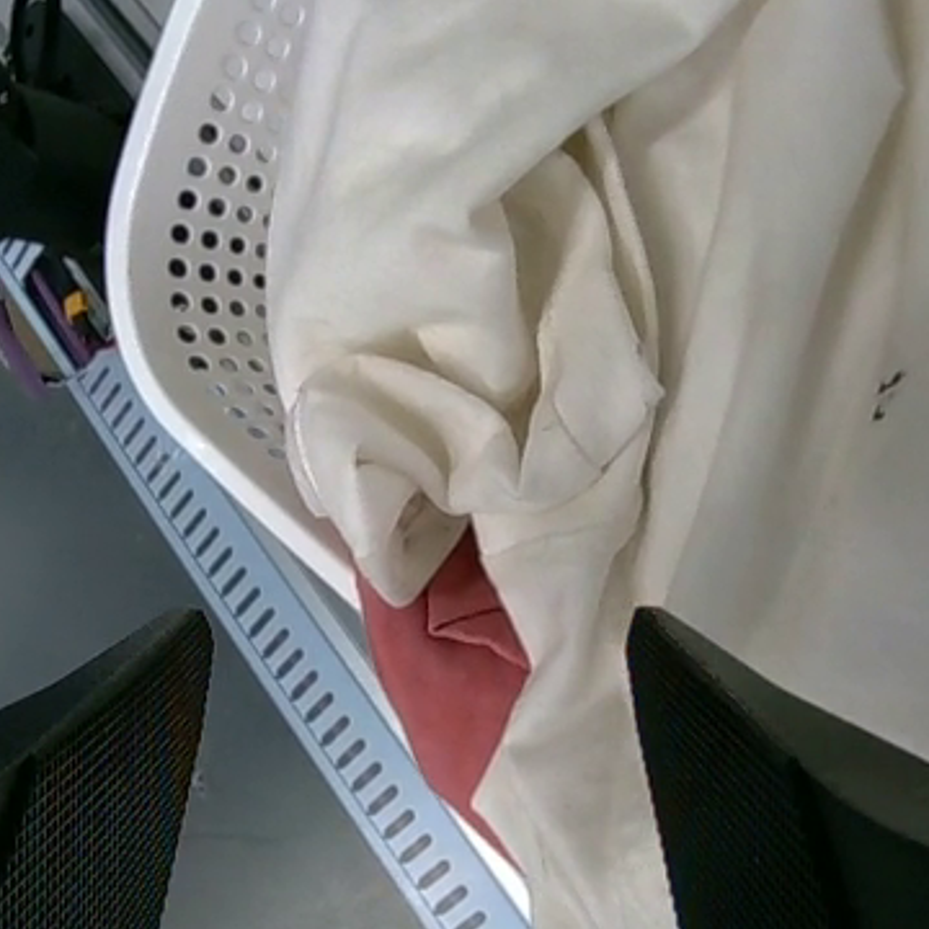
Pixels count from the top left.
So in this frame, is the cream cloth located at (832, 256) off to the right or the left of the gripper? right
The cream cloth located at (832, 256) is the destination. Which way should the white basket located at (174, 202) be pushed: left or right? right
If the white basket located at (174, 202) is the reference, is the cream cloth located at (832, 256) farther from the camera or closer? closer
